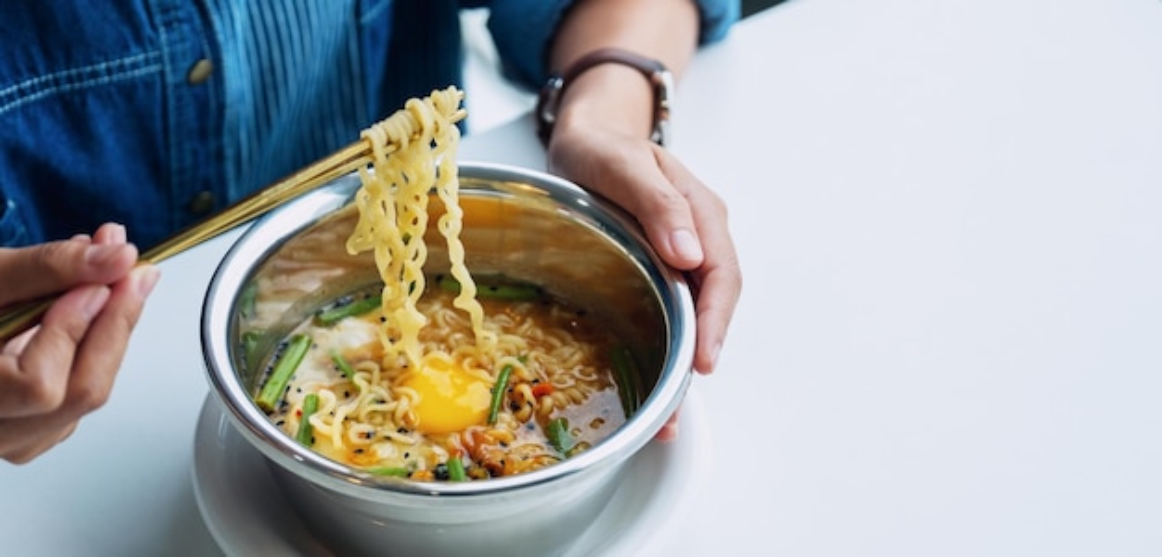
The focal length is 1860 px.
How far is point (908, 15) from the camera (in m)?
0.926
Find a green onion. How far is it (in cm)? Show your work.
Pixel: (496, 290)
Edges: (438, 281), (541, 294)
Size in the image = √((541 − 438)² + (294 − 281)²) = 104 px
True size ≈ 4.0 cm
Depth = focal length × true size / size in the image = 1860 × 4.0 / 104 = 71.5 cm
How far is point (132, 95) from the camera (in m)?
0.759
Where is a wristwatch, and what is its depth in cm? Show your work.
Pixel: (600, 58)
Edges: (541, 93), (672, 86)
Size in the image = √((672 − 541)² + (93 − 86)²) = 131 px
True size ≈ 5.7 cm
Depth = focal length × true size / size in the image = 1860 × 5.7 / 131 = 80.9 cm
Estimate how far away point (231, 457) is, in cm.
62.5
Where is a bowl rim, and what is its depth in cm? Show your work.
Pixel: (442, 489)
Edges: (201, 340), (691, 340)
Size in the image = 691 − 201 = 490 px
True size ≈ 15.9 cm
Depth = focal length × true size / size in the image = 1860 × 15.9 / 490 = 60.4 cm
